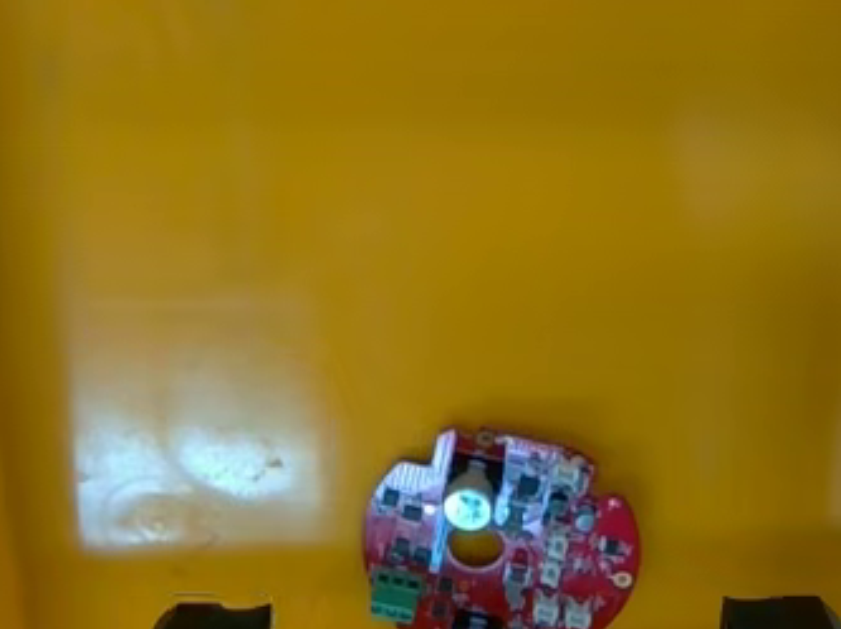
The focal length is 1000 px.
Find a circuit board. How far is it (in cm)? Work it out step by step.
Pixel: (498, 567)
Opposite edges: (389, 621), (597, 482)
Size in pixels = sqrt((597 - 389)**2 + (621 - 482)**2) = 250 px
True size ~ 8.3 cm
Depth = focal length * true size / size in pixels = 1000 * 8.3 / 250 = 33.2 cm
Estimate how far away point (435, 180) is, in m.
0.29
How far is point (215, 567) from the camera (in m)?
0.33
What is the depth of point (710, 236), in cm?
30.3
